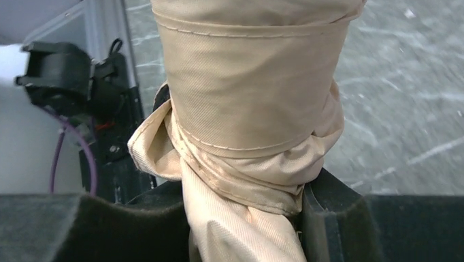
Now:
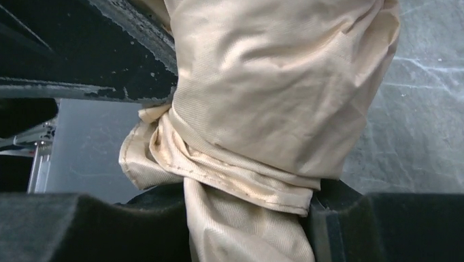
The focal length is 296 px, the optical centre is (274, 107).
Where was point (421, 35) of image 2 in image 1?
hidden
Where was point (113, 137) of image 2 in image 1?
hidden
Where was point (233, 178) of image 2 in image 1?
moved
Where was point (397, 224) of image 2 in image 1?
on the gripper
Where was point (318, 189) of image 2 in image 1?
on the gripper
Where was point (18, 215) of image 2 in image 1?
on the gripper
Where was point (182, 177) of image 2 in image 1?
moved
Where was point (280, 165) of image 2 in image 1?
moved
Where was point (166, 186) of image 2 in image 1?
on the gripper
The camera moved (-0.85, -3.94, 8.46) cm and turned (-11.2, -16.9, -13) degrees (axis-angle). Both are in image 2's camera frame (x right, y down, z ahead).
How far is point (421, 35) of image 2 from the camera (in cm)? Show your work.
Same point in image 1: hidden, so can't triangulate
Depth by eye ≈ 31.7 cm
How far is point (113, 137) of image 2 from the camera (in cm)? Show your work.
Same point in image 1: hidden, so can't triangulate
Depth by eye ≈ 54.1 cm
